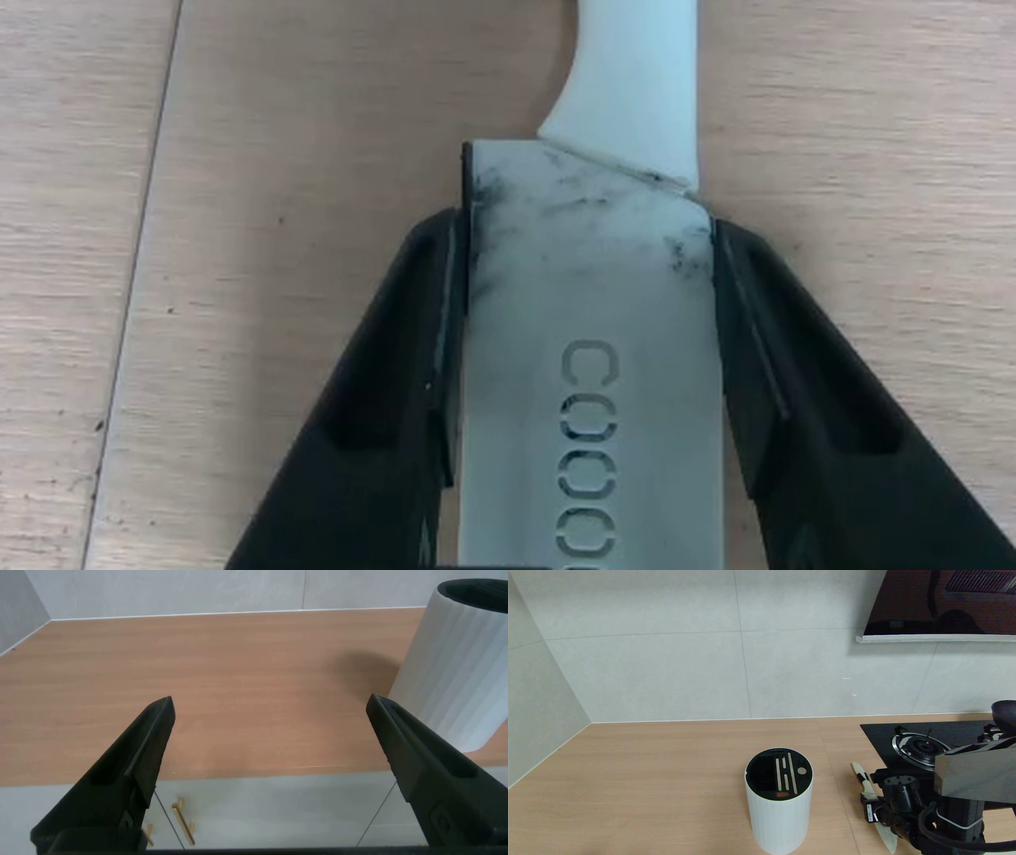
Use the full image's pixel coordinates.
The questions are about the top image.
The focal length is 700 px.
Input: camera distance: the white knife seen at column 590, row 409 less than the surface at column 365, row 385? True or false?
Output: false
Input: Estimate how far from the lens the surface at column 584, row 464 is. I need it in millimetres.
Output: 113 millimetres
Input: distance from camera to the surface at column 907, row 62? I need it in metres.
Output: 0.131 metres
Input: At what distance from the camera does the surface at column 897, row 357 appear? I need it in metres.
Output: 0.121 metres
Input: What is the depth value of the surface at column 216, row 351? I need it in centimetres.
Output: 12.4 centimetres
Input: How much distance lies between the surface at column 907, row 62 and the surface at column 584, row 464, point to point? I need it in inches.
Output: 3.9 inches
